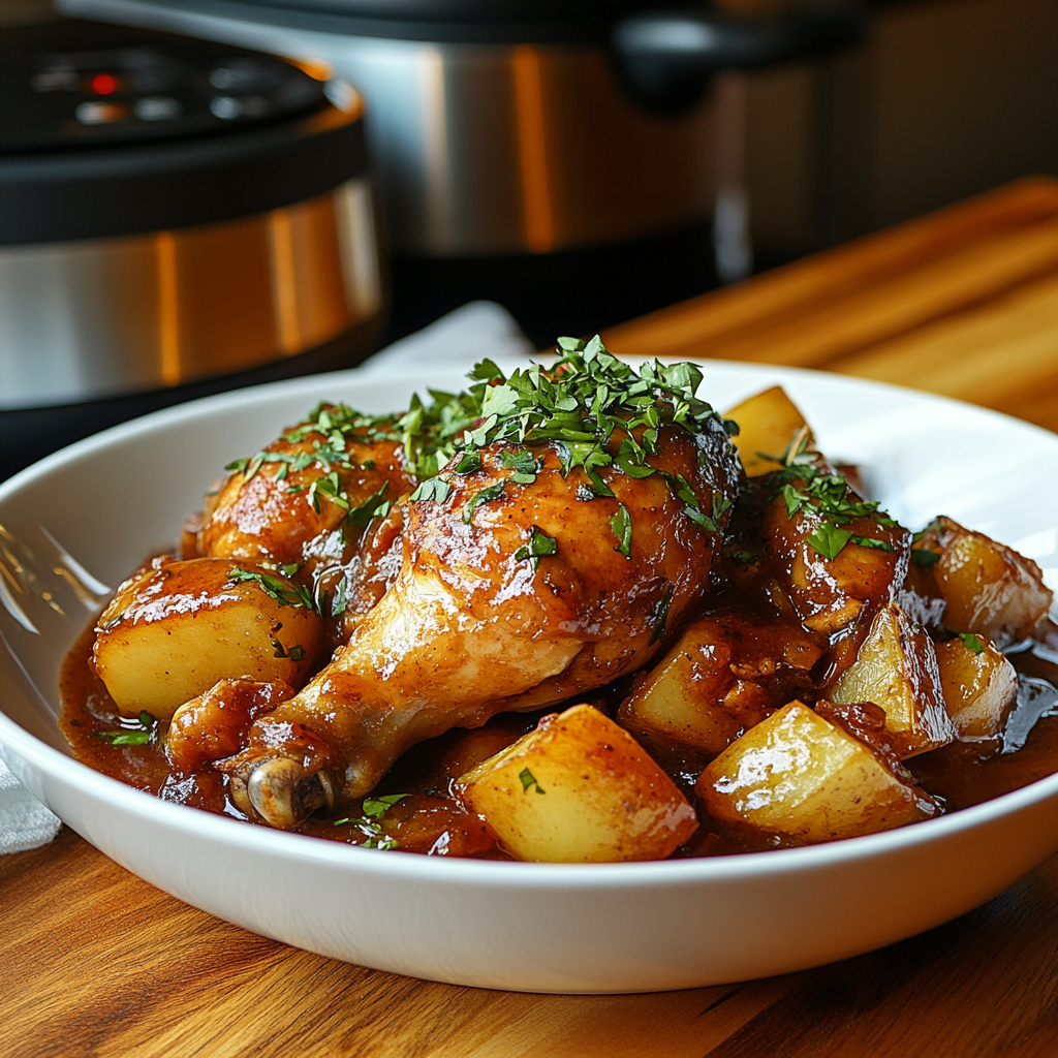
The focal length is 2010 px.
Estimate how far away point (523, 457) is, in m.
0.423
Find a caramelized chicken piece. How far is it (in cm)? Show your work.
Location: (501, 609)
Edge pixels: (248, 786), (730, 447)
Apparent size = √((730 - 248)² + (786 - 447)²) = 589 px
Physical size ≈ 12.2 cm
Depth = focal length × physical size / apparent size = 2010 × 12.2 / 589 = 41.6 cm
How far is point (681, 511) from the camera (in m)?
0.423
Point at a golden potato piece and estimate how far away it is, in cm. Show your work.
Location: (579, 795)
Edge pixels: (465, 776), (693, 813)
Apparent size = √((693 - 465)² + (813 - 776)²) = 231 px
Physical size ≈ 4.5 cm
Depth = focal length × physical size / apparent size = 2010 × 4.5 / 231 = 39.2 cm
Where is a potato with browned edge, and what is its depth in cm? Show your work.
Location: (807, 782)
Edge pixels: (706, 769), (934, 805)
Apparent size = √((934 - 706)² + (805 - 769)²) = 231 px
Physical size ≈ 4.6 cm
Depth = focal length × physical size / apparent size = 2010 × 4.6 / 231 = 40.0 cm
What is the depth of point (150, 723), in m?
0.454
